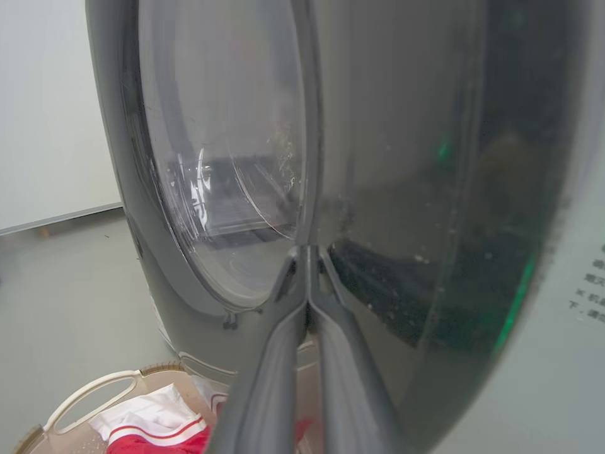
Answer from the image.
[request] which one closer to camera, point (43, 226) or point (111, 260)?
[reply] Point (111, 260).
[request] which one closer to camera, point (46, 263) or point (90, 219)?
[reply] Point (46, 263).
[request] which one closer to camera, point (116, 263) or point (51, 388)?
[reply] Point (51, 388).
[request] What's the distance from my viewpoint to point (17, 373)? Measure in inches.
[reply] 20.5 inches.
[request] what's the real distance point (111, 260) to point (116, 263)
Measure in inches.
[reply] 0.8 inches.
